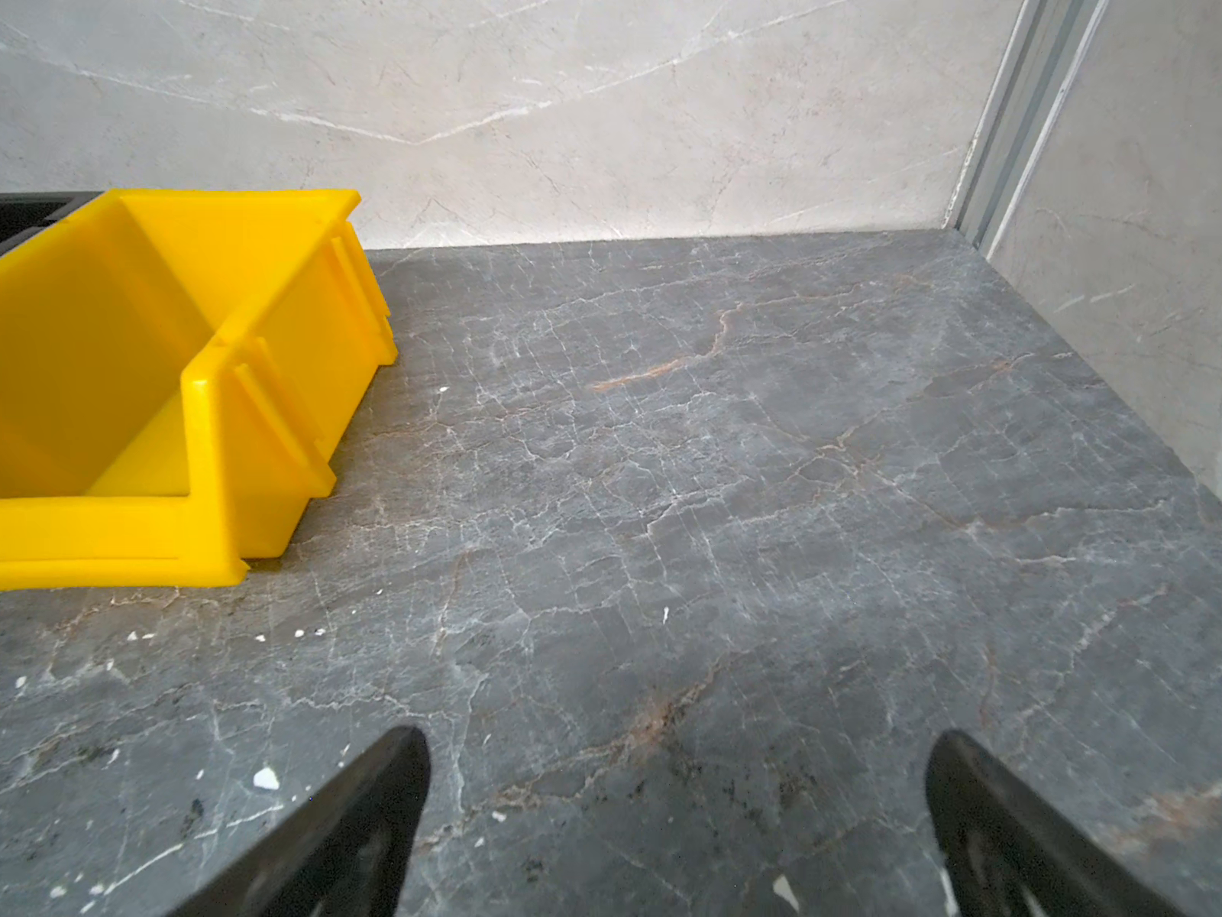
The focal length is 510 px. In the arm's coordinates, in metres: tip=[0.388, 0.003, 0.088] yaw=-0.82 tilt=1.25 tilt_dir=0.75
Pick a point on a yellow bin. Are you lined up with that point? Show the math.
Yellow bin: at (184, 329)
Where the gripper would land if lowered vertically: (671, 846)
Offset right in the image ≈ -0.262 m
Offset up in the image ≈ 0.212 m
Image right, in the arm's axes = (cos(yaw), sin(yaw)) = (cos(-0.82), sin(-0.82)) = (0.682, -0.731)
Image up, in the arm's axes = (-sin(yaw), cos(yaw)) = (0.731, 0.682)
Move = offset right × image right + offset up × image up = -0.262 × (0.682, -0.731) + 0.212 × (0.731, 0.682) = (-0.024, 0.336) m
Target = tip + move = (0.388, 0.003) + (-0.024, 0.336) = (0.364, 0.339) m
Distance to move = √((-0.024)² + 0.336²) = 0.337 m
Lined up (within 0.02 m)? 0.337 ≥ 0.02, so no
